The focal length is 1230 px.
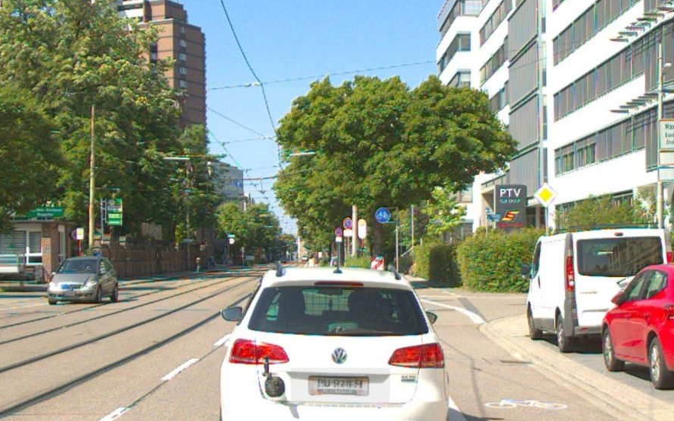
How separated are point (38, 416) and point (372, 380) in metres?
4.56

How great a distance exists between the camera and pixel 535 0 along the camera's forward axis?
7563 cm

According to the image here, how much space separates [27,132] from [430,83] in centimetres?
1872

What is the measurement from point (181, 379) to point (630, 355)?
19.5 feet

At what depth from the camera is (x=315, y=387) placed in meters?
8.24

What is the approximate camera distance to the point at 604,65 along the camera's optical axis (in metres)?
60.1

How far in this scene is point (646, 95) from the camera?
51.4 m

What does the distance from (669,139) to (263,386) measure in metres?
25.2

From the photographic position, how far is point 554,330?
21375mm

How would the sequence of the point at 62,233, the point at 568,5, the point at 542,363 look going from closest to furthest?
1. the point at 542,363
2. the point at 568,5
3. the point at 62,233

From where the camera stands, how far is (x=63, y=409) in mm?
12307

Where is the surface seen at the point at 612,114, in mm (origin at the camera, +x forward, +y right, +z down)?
(58682, 13111, -4327)

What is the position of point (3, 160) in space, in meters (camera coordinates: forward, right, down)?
(59.65, -16.13, -2.31)

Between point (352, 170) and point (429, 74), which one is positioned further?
point (429, 74)

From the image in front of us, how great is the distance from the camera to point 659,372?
15.1 metres

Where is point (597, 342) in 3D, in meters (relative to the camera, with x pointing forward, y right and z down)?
(18.02, 3.83, 1.85)

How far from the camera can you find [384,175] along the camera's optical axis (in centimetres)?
5067

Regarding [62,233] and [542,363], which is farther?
[62,233]

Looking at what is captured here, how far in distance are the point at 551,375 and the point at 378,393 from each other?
8684 mm

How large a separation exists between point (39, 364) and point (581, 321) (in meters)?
8.94

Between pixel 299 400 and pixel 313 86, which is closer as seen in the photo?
pixel 299 400

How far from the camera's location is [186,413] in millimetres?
12075

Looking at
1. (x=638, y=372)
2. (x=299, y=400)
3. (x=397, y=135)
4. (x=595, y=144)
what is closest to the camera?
(x=299, y=400)
